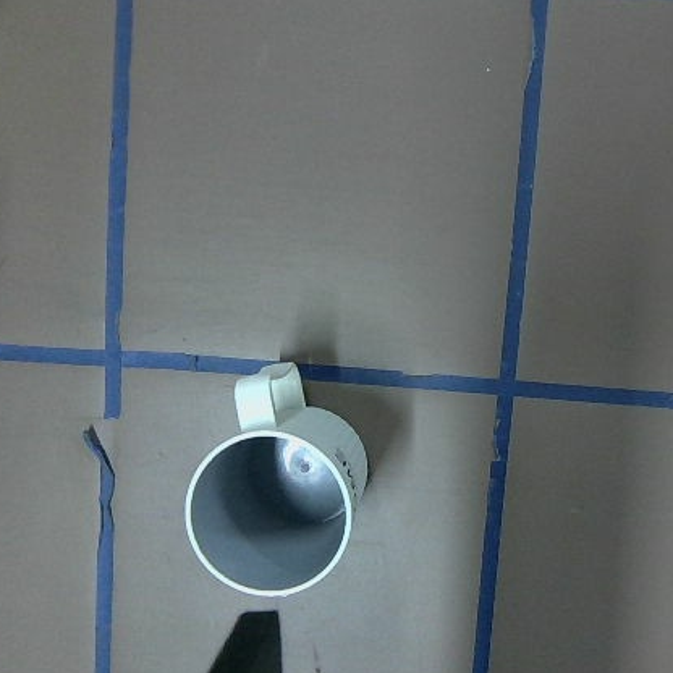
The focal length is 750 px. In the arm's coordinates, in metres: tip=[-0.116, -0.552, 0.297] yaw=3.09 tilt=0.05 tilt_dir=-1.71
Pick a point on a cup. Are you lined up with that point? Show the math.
Cup: pixel (274, 495)
Spot straight below the gripper: (468, 423)
Gap right in the picture ≈ -0.120 m
Gap up in the picture ≈ -0.042 m
Picture right, in the arm's axes = (cos(yaw), sin(yaw)) = (cos(3.09), sin(3.09)) = (-0.999, 0.052)
Picture up, in the arm's axes = (-sin(yaw), cos(yaw)) = (-0.052, -0.999)
Move = gap right × picture right + gap up × picture up = -0.120 × (-0.999, 0.052) + (-0.042) × (-0.052, -0.999) = (0.122, 0.036) m
Goal = tip + move = (-0.116, -0.552) + (0.122, 0.036) = (0.006, -0.516) m
Length of the move = √(0.122² + 0.036²) = 0.127 m
Lined up (within 0.02 m)? 0.127 ≥ 0.02, so no
